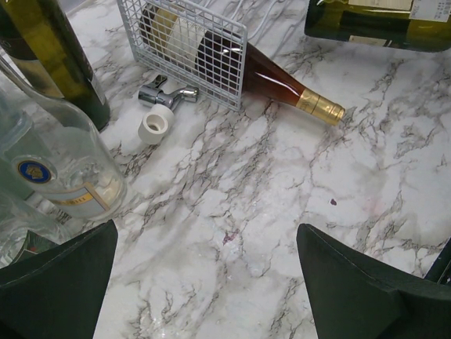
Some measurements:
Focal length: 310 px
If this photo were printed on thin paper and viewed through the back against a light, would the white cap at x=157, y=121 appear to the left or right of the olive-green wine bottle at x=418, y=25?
right
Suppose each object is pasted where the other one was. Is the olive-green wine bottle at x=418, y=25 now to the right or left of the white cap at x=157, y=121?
left
